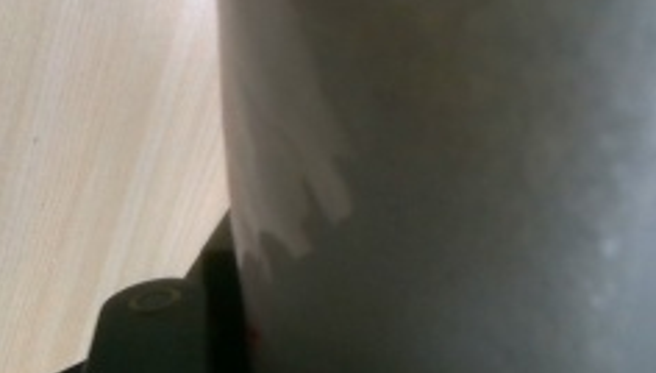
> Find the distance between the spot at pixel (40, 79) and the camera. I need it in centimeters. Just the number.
19.8
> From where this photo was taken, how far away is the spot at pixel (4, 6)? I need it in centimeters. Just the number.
17.8
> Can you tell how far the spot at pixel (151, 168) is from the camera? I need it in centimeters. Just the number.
26.1
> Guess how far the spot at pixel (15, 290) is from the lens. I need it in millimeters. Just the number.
227
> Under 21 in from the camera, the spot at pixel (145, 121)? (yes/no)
yes
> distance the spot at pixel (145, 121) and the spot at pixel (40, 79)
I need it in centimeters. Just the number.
5.2
